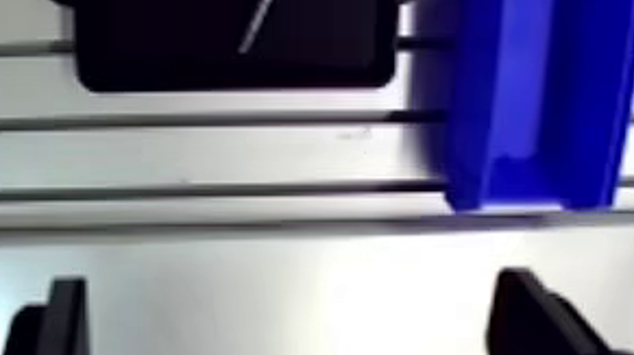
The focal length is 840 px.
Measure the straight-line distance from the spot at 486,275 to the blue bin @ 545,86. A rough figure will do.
~14 cm
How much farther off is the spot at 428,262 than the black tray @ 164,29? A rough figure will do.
9 cm farther.
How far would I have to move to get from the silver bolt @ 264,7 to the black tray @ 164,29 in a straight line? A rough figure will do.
6 cm or so.
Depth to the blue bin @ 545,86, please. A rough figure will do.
The blue bin @ 545,86 sits about 57 cm away.
